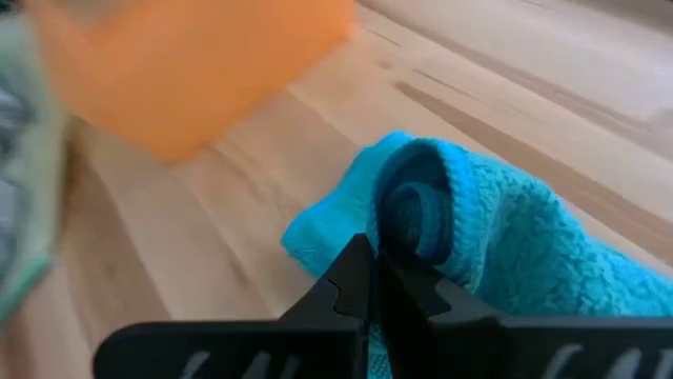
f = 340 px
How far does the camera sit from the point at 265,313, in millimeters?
162 millimeters
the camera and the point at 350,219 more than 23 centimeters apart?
no
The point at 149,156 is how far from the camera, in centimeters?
23.1 centimeters
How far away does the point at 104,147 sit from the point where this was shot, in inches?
9.7 inches
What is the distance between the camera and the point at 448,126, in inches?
7.4 inches
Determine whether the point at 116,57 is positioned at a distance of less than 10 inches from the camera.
yes
